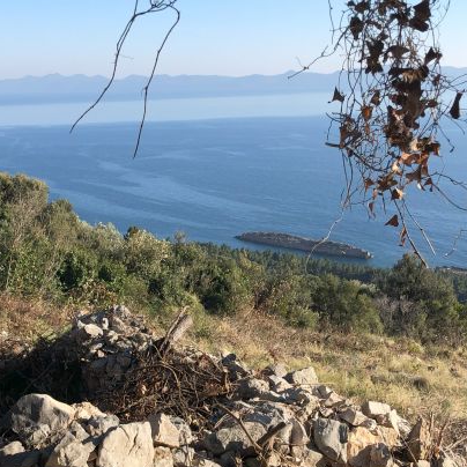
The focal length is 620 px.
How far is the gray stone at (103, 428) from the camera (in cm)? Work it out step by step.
Endpoints: (92, 441), (118, 418)
Real size ≈ 26.2 cm
Apparent size = √((118 − 92)² + (441 − 418)²) = 35 px
Distance from the camera = focal length × real size / apparent size = 620 × 26.2 / 35 = 464.1 cm
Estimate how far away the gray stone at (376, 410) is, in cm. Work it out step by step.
Endpoints: (362, 404), (388, 418)
Real size ≈ 28.1 cm
Apparent size = √((388 − 362)² + (418 − 404)²) = 30 px
Distance from the camera = focal length × real size / apparent size = 620 × 28.1 / 30 = 580.7 cm
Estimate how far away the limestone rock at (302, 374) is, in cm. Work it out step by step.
Endpoints: (287, 380), (316, 374)
Real size ≈ 32.9 cm
Apparent size = √((316 − 287)² + (380 − 374)²) = 30 px
Distance from the camera = focal length × real size / apparent size = 620 × 32.9 / 30 = 679.9 cm
